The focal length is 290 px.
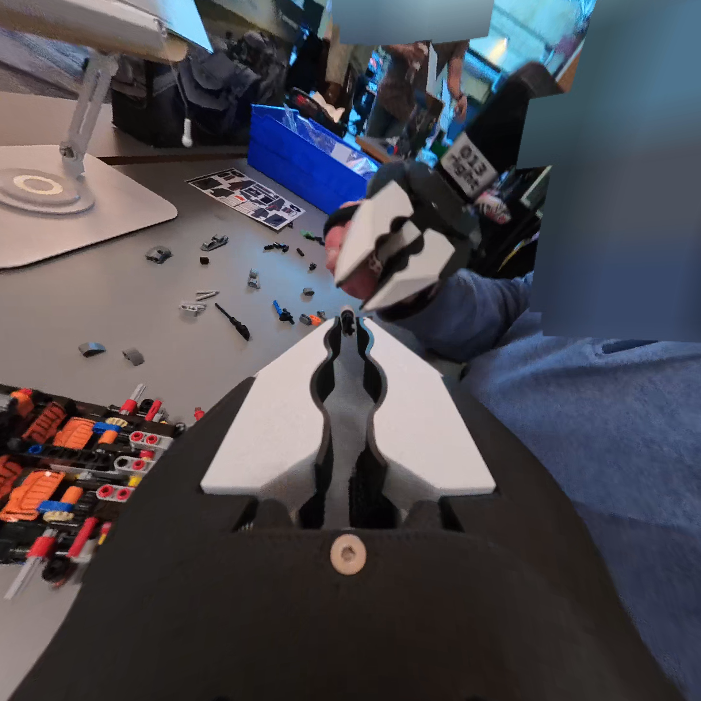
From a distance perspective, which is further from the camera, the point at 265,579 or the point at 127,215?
the point at 127,215

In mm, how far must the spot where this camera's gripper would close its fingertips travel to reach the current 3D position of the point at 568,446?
200

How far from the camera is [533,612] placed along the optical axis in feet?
0.141

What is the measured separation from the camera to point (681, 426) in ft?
0.602

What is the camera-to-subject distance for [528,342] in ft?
1.052

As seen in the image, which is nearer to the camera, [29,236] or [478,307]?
[29,236]

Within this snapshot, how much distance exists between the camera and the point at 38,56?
2.146 meters

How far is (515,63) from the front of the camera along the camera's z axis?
14.694ft

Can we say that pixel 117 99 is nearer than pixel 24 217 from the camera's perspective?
No

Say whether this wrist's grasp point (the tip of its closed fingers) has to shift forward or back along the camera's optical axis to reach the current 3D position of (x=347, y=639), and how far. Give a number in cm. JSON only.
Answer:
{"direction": "back", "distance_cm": 11.1}

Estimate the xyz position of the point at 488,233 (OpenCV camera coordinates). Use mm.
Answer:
(899, -763, 1918)

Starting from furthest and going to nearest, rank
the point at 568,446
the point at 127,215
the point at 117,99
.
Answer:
the point at 117,99, the point at 127,215, the point at 568,446

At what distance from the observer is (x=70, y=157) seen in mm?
344

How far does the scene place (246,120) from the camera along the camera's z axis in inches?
25.72

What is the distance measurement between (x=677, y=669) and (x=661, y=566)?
0.045 metres

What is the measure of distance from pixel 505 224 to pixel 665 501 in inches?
78.67

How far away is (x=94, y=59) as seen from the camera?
28.5cm

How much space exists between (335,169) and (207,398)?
0.514 metres

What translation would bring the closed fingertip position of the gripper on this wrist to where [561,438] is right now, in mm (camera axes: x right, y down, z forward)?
(165, 84, 78)

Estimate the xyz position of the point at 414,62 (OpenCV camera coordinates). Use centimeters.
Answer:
(42.6, -191.1, 195.5)

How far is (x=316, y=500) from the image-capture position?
23.4 cm

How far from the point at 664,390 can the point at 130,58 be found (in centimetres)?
72.2

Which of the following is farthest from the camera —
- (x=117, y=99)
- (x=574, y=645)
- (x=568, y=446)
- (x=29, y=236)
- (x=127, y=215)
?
(x=117, y=99)

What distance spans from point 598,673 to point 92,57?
1.628ft

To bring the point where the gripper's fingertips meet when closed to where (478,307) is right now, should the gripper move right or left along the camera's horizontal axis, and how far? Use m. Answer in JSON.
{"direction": "right", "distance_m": 0.164}

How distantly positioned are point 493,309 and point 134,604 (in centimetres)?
42.0

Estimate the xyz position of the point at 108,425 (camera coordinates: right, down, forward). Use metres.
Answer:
(-0.150, 0.046, 0.183)
